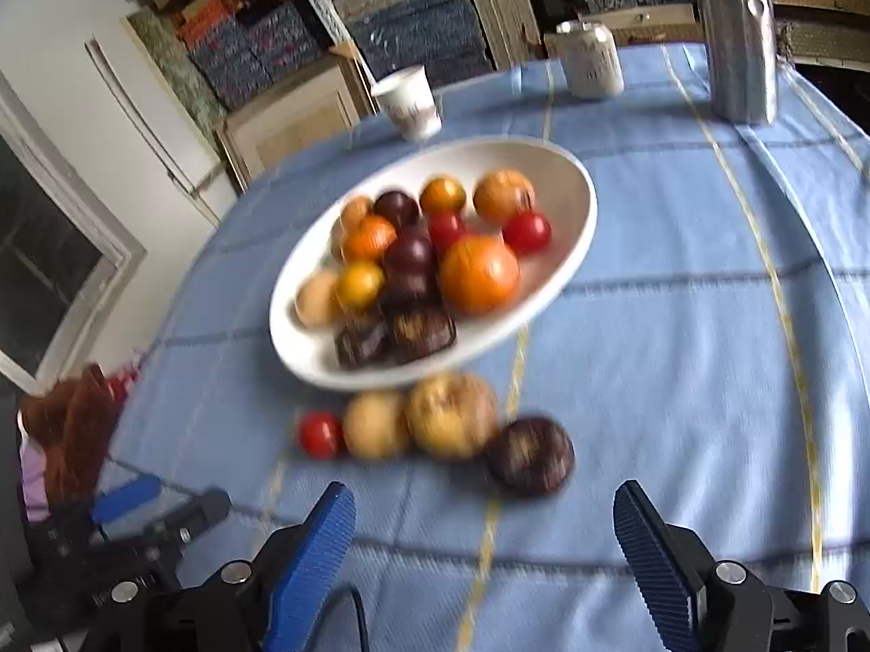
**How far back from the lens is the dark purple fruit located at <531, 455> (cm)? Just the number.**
18.9

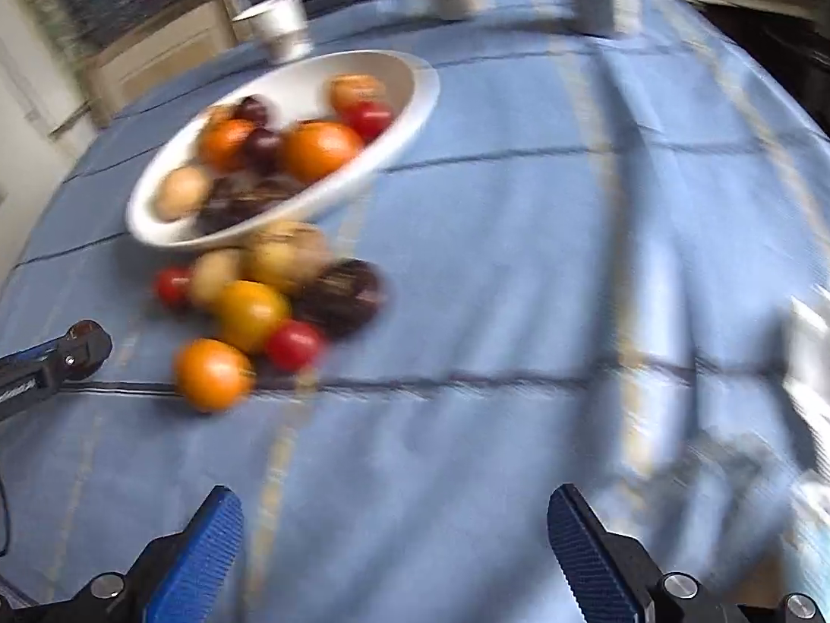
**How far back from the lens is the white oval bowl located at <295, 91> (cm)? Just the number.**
38.2

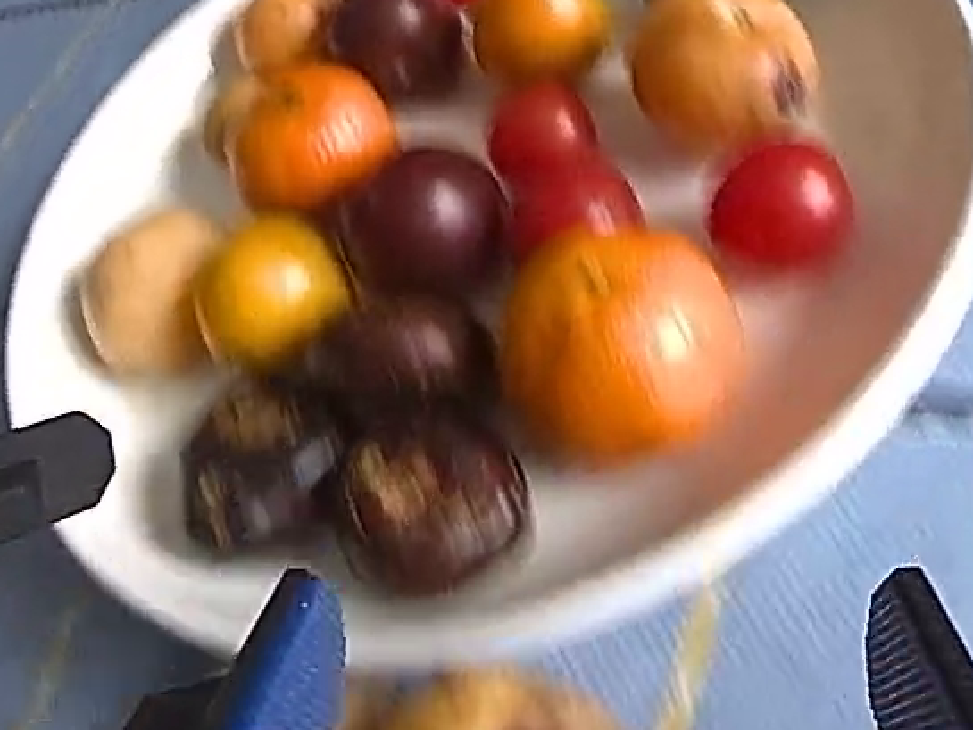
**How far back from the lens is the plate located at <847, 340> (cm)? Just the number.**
21.5

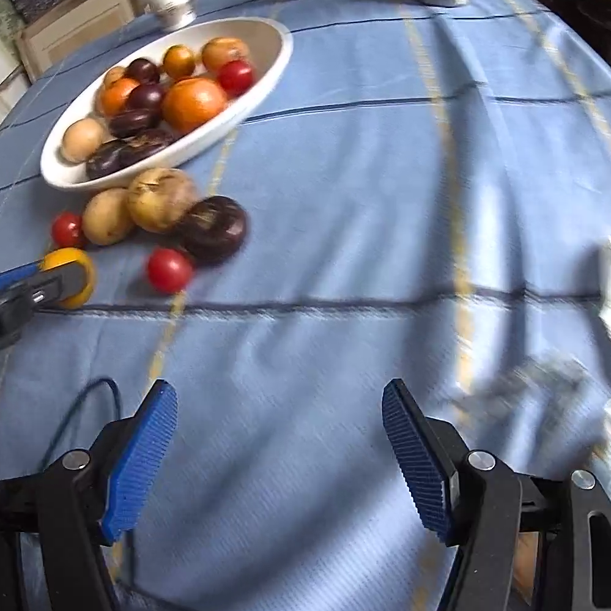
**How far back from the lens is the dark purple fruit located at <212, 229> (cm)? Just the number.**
20.4

